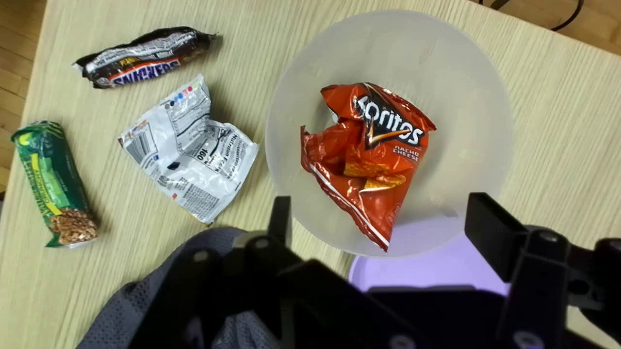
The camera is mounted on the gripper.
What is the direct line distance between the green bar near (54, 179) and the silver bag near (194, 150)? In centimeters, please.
15.6 centimeters
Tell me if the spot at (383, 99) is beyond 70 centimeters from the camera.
nope
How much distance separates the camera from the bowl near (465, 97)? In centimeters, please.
33.5 centimeters
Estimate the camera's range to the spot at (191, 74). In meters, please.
0.371 meters
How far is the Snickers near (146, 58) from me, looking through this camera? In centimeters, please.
34.7 centimeters
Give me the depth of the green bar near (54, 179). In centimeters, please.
36.8 centimeters
